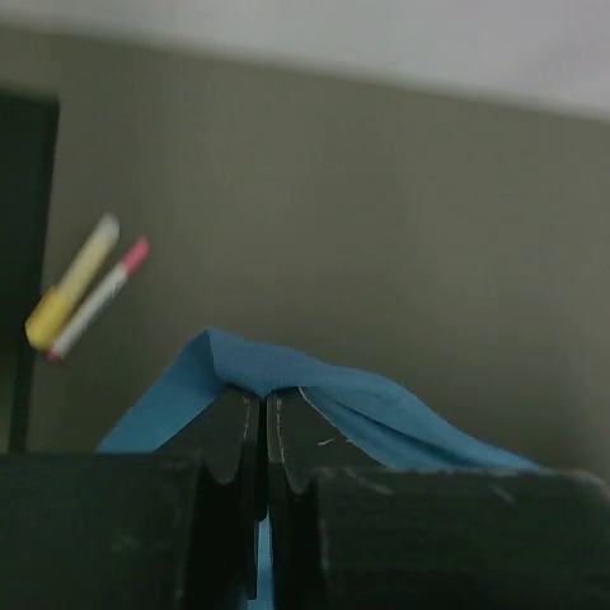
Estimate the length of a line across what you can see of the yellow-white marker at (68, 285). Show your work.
True size: about 13.2 cm
Opposite edges: (31, 344), (114, 216)
Size in pixels = sqrt((114 - 31)^2 + (344 - 216)^2) = 153 px
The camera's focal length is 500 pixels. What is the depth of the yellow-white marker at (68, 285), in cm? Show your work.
Depth = focal length * true size / size in pixels = 500 * 13.2 / 153 = 43.1 cm
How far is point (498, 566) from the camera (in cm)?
2.9
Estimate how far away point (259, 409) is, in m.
0.102
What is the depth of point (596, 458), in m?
0.538
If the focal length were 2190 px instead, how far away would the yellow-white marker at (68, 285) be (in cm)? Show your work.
Depth = focal length * true size / size in pixels = 2190 * 13.2 / 153 = 188.9 cm
